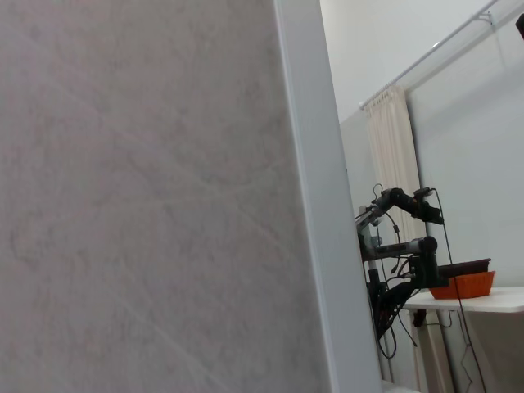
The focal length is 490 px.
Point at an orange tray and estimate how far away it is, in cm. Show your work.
Position in the image: (473, 286)
Edges: (431, 291), (492, 283)
Size in pixels = sqrt((492 - 431)^2 + (291 - 283)^2) = 62 px
Real size ≈ 29.5 cm
Depth = focal length * real size / size in pixels = 490 * 29.5 / 62 = 233.1 cm
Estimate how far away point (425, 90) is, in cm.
291.7
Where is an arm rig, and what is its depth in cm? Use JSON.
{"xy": [388, 302], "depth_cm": 184.1}
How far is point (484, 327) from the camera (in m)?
2.618
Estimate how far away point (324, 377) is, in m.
0.555
